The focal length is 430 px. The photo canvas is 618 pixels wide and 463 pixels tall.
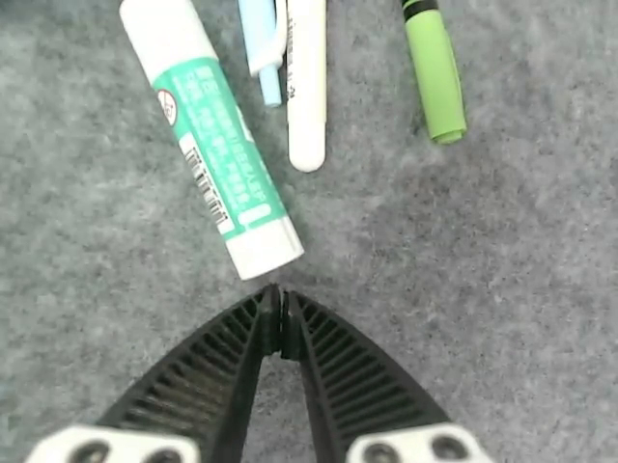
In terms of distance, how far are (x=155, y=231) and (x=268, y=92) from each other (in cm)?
5.4

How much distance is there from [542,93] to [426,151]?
0.166 feet

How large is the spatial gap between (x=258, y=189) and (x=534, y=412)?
0.122 m

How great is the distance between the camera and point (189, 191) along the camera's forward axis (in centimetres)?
13.3

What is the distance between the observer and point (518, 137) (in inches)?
6.09

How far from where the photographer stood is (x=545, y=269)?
6.08 inches

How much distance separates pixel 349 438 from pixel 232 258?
0.208ft

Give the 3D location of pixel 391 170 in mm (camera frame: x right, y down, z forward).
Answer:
(25, -21, 145)

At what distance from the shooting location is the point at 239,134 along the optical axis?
0.122 m

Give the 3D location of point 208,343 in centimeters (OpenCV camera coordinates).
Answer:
(-2.7, 2.7, 10.7)

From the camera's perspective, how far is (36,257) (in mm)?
124

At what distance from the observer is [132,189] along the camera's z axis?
0.130 m

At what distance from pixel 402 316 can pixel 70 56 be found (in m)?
0.129

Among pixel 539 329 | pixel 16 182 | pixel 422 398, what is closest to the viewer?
pixel 422 398

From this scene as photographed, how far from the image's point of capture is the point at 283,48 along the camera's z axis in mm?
134

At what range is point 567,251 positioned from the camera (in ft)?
0.513

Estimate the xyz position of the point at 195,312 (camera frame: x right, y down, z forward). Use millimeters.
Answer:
(-37, 24, 132)

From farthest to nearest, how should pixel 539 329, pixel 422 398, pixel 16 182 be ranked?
pixel 539 329 → pixel 16 182 → pixel 422 398

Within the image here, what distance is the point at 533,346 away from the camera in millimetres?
152

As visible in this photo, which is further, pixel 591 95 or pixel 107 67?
pixel 591 95

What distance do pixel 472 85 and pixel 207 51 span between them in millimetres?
90

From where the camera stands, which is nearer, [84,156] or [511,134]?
[84,156]
